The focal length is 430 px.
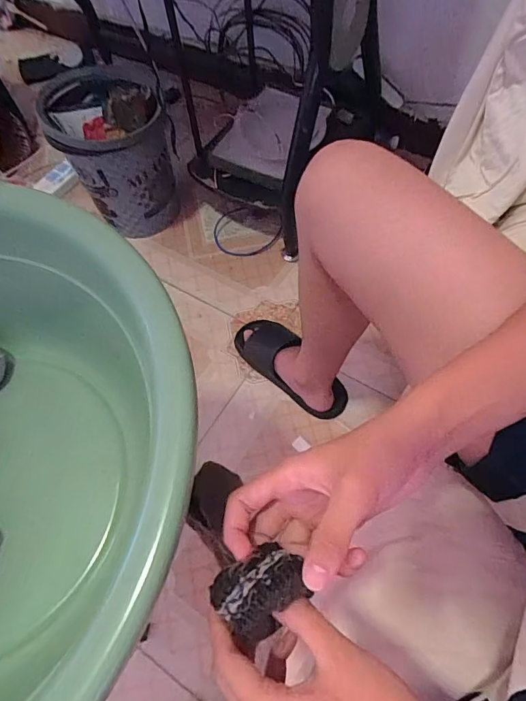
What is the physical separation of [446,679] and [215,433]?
1.865ft

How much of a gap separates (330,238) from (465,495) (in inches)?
11.98

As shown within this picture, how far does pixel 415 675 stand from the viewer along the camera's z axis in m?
0.373

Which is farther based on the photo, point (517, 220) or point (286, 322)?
point (286, 322)

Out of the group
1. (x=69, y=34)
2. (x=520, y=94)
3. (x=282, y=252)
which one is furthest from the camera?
(x=69, y=34)

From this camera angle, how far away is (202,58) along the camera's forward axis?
57.47 inches

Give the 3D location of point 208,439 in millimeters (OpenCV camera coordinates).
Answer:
(-110, 179, 858)

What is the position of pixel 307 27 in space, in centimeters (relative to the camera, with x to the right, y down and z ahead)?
(13.2, -95.3, 125.7)

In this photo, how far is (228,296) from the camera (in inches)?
42.33

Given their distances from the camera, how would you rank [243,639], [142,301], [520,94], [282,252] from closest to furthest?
[243,639] < [142,301] < [520,94] < [282,252]

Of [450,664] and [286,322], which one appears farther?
[286,322]

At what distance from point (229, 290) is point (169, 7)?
61.4cm

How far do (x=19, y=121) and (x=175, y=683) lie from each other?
5.377 ft

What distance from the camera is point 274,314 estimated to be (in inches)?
40.51

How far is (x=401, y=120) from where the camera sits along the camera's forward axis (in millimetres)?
1233

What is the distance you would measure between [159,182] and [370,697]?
3.670ft

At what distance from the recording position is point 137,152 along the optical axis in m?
0.976

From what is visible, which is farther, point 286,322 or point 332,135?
point 332,135

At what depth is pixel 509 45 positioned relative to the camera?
55.1 cm

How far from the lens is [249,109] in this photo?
3.793 feet

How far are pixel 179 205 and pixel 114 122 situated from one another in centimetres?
26.3

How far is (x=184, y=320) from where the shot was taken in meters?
1.024

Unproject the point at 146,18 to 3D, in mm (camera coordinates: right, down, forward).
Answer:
(-442, -1266, 1622)
